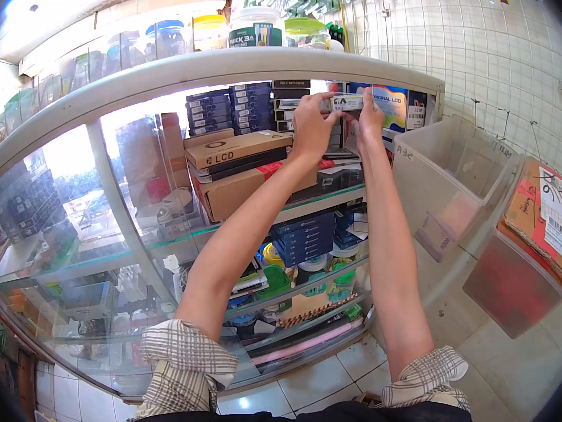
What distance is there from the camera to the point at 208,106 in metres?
0.37

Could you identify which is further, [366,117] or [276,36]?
[276,36]

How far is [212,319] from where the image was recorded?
0.20m

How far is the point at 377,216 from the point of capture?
283mm

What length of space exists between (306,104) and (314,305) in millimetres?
744

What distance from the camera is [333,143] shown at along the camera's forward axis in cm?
57.4

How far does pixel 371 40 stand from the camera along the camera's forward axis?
18.81 inches

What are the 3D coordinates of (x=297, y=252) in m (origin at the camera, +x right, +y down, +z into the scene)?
(0.039, 0.099, 0.514)

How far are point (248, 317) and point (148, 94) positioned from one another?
2.022ft

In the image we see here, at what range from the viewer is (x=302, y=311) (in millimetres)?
773

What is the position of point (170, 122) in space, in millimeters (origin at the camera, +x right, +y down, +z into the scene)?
(-197, -155, 326)

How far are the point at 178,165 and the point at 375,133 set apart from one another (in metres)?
0.35

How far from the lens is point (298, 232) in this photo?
486 millimetres

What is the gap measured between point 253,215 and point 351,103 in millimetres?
265

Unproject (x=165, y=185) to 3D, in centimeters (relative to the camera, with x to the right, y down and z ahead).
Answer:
(-22.0, -4.8, 36.9)

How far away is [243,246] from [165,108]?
30.3cm

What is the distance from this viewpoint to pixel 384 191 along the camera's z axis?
0.28m

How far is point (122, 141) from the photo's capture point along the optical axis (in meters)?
0.30

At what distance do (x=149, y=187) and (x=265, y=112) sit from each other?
293 millimetres
